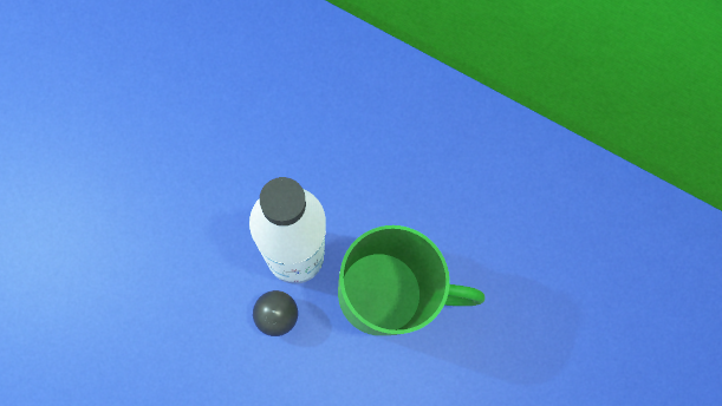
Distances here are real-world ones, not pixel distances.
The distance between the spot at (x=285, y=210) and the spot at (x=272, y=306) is 15.3 centimetres.
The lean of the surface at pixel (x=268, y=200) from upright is 90°.
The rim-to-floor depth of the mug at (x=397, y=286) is 9.4 centimetres.
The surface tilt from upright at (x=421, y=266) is 2°.
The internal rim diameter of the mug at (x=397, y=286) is 8.1 centimetres.
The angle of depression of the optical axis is 72°.
